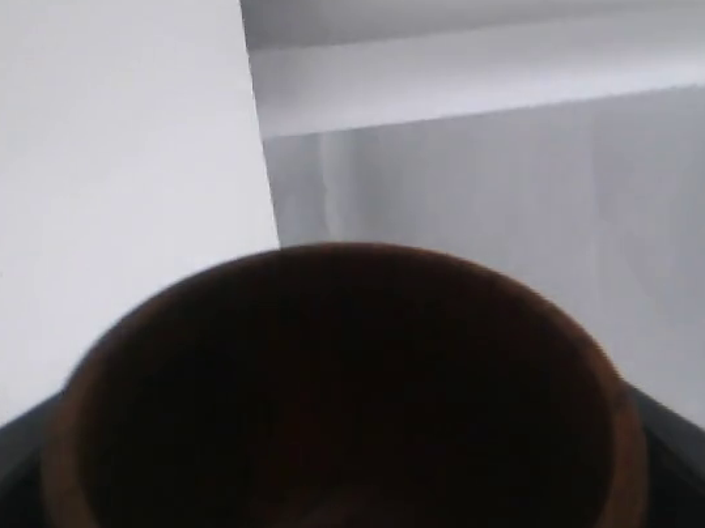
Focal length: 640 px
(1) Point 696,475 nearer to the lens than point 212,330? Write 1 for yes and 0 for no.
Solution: 1
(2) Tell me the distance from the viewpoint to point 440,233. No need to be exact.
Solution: 0.59 m
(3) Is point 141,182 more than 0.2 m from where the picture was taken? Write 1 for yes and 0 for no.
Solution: 1
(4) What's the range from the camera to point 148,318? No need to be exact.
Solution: 0.10 m
